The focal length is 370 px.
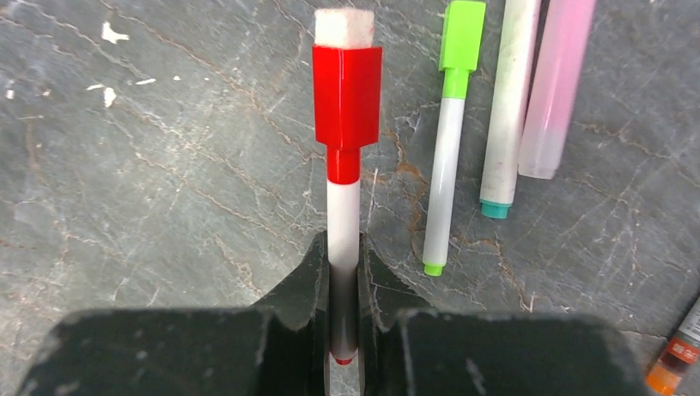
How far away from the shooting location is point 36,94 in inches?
6.13

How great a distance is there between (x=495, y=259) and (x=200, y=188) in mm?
131

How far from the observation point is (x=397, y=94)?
151mm

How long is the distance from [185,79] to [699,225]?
8.86 inches

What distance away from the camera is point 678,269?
16.0 centimetres

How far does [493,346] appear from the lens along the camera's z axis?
0.106ft

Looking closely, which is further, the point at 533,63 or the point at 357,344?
the point at 533,63

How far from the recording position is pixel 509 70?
0.14 metres

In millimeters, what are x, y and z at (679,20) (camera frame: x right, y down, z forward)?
(129, -69, 144)

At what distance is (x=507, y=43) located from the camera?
0.14 m

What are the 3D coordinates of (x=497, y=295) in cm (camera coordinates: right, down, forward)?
(6.5, 4.3, 16.4)

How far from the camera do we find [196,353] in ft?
0.10

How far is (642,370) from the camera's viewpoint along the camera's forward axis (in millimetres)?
167

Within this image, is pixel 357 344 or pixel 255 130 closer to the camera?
pixel 357 344

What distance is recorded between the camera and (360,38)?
3.20 inches

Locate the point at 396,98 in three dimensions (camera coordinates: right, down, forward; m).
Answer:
(0.019, -0.041, 0.152)

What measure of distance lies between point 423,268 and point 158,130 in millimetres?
128

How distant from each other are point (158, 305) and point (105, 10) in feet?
0.42

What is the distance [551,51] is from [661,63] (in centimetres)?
5.4

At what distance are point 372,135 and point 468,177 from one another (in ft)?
0.26
